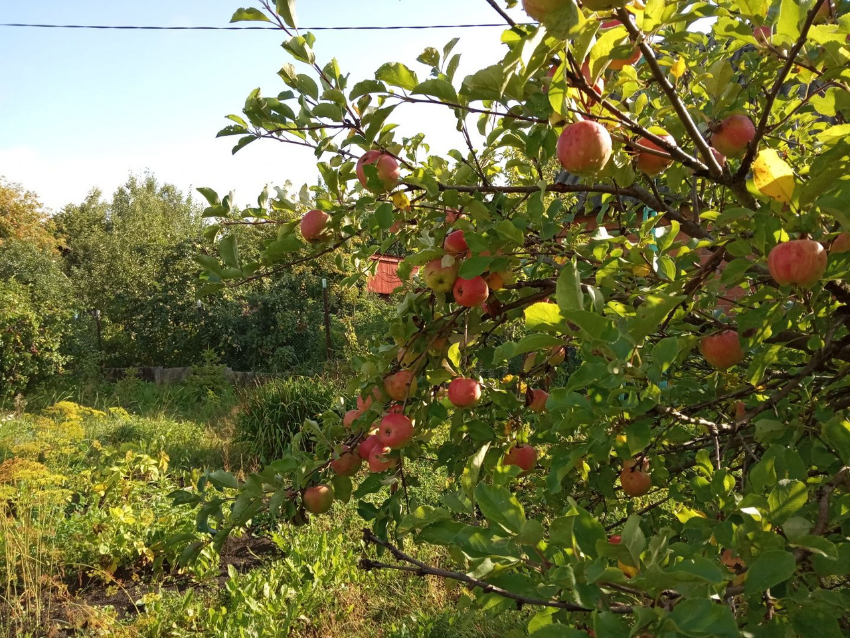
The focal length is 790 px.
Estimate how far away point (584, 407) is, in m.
0.979
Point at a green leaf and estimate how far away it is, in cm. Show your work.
Location: (653, 314)
Endpoints: (631, 337), (671, 295)
Size in the image = √((671 − 631)² + (337 − 295)²) = 58 px
True size ≈ 6.7 cm
Distance = focal length × true size / size in the image = 790 × 6.7 / 58 = 91.3 cm
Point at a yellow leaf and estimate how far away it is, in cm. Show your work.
Location: (773, 176)
Endpoints: (760, 152), (788, 203)
Size in the image = √((788 − 760)² + (203 − 152)²) = 58 px
True size ≈ 7.1 cm
Distance = focal length × true size / size in the image = 790 × 7.1 / 58 = 96.7 cm
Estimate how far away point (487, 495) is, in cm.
87.5
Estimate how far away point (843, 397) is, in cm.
129.8
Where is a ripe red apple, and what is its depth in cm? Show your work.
Location: (797, 263)
Endpoints: (767, 266), (825, 260)
Size in the image = √((825 − 767)² + (266 − 260)²) = 58 px
True size ≈ 7.1 cm
Distance = focal length × true size / size in the image = 790 × 7.1 / 58 = 96.7 cm
